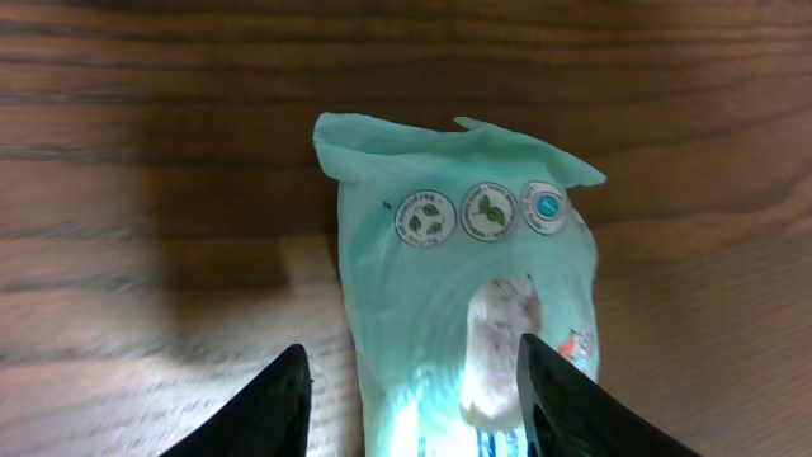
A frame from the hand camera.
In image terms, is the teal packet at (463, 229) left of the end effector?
No.
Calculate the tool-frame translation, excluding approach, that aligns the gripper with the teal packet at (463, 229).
It's 1.4 cm to the right and 3.0 cm up in the gripper's frame.
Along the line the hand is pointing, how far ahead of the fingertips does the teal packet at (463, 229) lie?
Estimated 1.6 cm.
